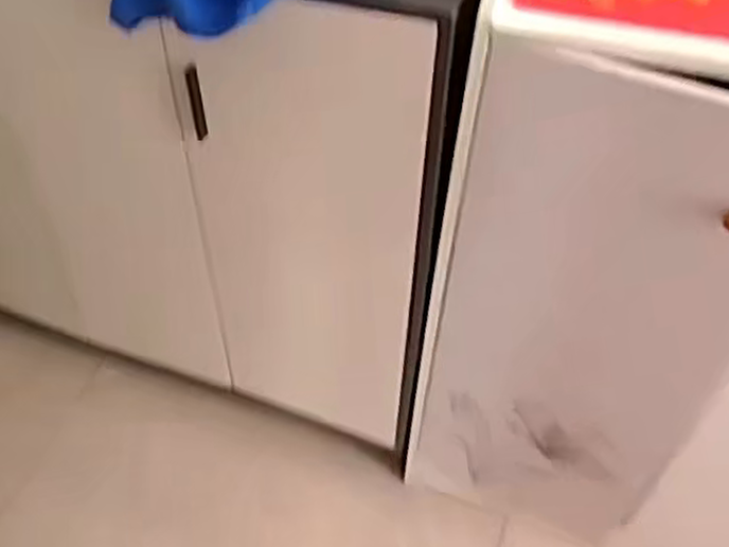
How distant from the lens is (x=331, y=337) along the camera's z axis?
1.34 metres

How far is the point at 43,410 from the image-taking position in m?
1.65

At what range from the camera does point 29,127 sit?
3.781ft

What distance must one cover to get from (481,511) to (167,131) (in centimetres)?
81.0

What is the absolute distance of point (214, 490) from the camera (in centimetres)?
150.9

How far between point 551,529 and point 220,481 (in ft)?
1.93

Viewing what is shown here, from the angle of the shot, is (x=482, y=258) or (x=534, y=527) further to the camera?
(x=534, y=527)

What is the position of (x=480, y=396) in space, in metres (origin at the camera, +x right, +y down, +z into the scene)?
(0.157, 0.172, 1.172)

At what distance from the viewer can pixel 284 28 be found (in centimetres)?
107.1

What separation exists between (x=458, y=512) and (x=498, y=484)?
3.20 inches

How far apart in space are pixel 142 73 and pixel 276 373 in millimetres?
587

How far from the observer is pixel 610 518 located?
1.36 meters

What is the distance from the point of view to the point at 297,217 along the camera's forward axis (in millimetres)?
1242

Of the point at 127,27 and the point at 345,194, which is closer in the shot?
the point at 127,27

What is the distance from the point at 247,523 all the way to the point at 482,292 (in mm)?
663

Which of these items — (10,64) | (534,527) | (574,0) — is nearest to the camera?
(574,0)

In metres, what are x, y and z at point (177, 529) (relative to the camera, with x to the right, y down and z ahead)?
(-0.347, 0.474, 1.468)

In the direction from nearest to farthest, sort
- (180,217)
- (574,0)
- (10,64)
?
(574,0), (10,64), (180,217)

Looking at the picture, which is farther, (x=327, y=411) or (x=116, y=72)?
(x=327, y=411)

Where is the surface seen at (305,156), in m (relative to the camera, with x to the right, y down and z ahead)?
(-0.087, -0.171, 1.169)

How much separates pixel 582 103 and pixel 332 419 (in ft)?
2.27

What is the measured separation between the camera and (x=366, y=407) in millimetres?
1377

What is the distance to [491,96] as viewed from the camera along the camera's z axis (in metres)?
1.07
